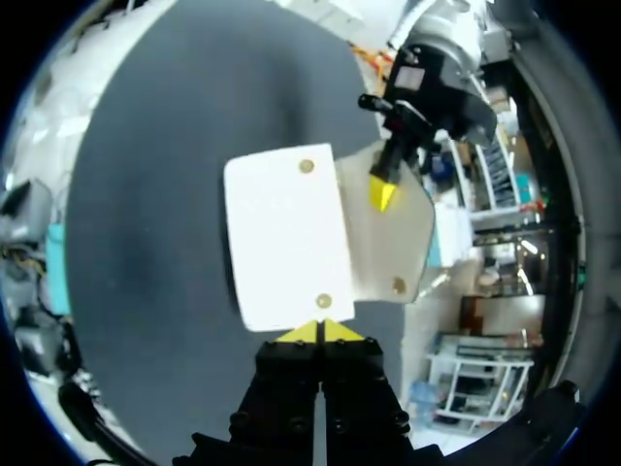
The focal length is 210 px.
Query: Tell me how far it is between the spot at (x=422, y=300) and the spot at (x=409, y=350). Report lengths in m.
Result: 0.732 metres.
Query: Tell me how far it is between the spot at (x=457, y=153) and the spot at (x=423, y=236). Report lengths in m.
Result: 2.812 metres.
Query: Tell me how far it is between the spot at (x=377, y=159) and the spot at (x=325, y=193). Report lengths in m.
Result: 0.073 metres.
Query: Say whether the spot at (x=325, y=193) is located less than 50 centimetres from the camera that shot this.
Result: Yes.
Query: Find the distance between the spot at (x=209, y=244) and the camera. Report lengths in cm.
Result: 23.3 centimetres.
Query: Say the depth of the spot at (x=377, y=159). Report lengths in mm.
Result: 213 millimetres.
